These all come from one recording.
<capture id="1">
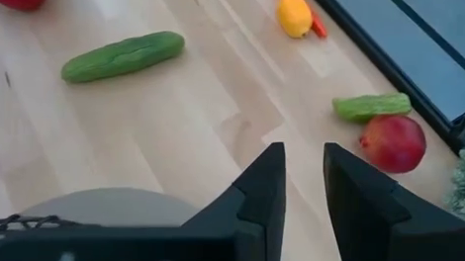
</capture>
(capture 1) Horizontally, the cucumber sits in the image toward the left.
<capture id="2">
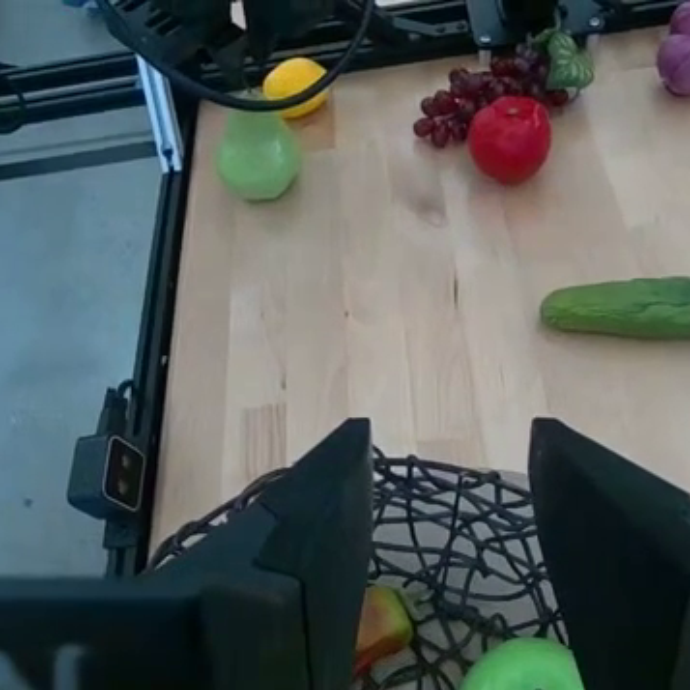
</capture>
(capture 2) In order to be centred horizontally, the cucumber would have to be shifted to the left.
